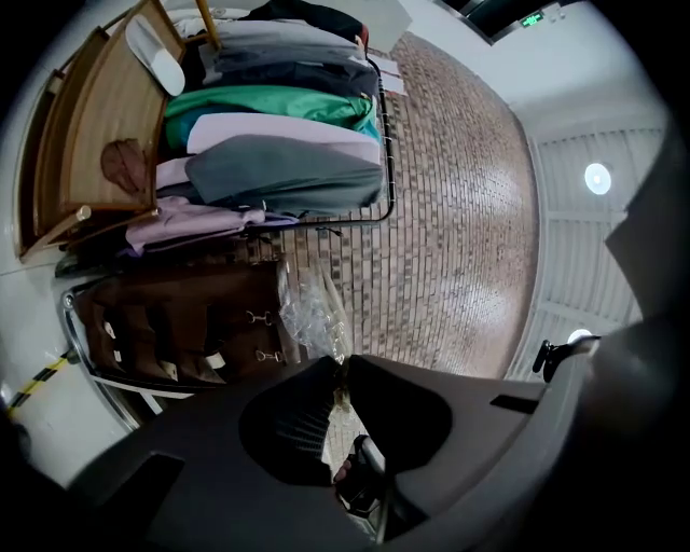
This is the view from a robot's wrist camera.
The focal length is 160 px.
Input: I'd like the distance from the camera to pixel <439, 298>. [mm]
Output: 1154mm
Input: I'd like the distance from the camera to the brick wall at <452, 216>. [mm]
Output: 1068mm
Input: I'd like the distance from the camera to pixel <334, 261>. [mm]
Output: 867mm
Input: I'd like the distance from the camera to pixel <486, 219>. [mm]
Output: 1222mm
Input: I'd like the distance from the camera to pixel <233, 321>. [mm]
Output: 319mm
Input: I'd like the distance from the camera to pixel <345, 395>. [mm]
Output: 100mm
